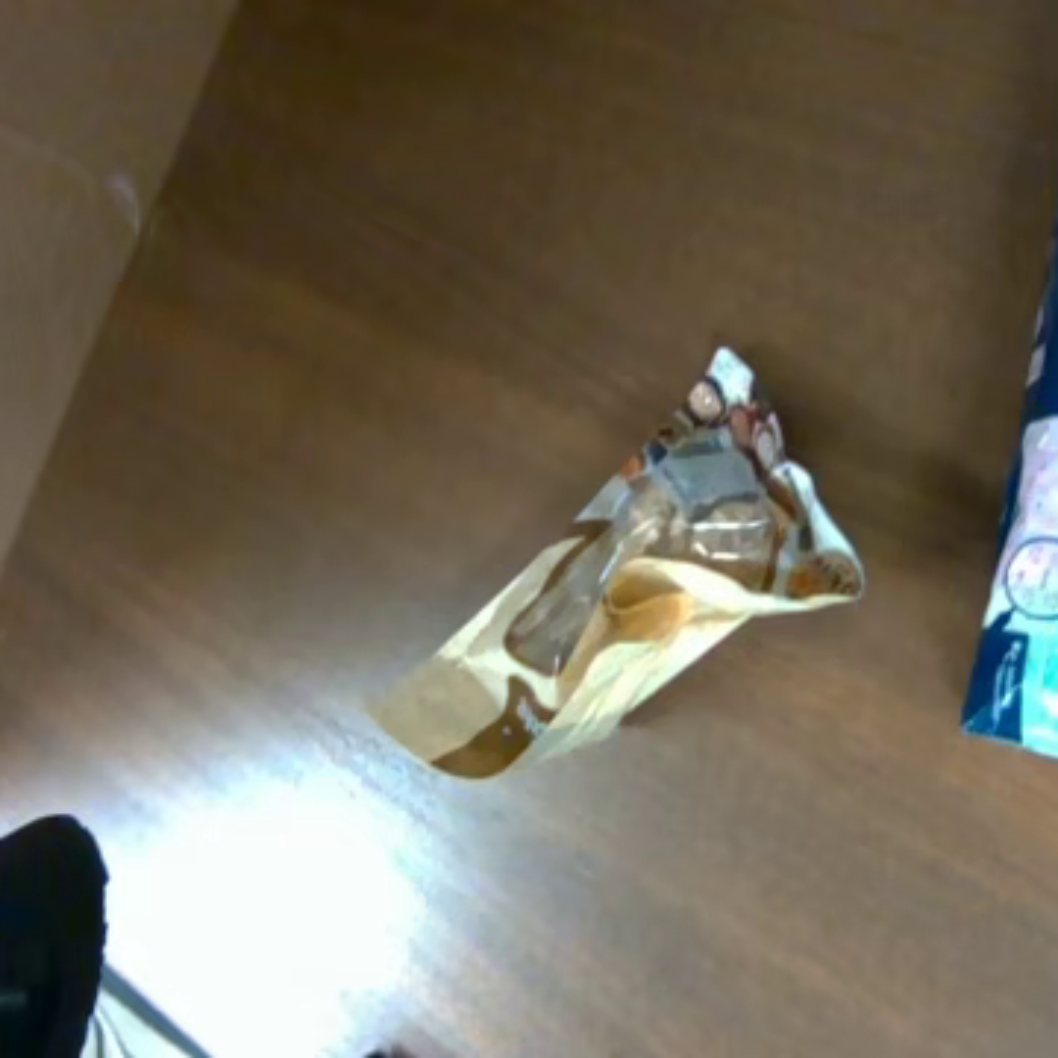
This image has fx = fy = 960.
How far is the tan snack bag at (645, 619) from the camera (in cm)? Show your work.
Real size ≈ 17.1 cm
Endpoints: (495, 774), (796, 465)
Size in the image = √((796 - 495)² + (774 - 465)²) = 431 px
Distance = focal length · real size / size in the image = 960 · 17.1 / 431 = 38.1 cm
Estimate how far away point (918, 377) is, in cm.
39.6
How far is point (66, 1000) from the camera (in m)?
0.087
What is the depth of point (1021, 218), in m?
0.388
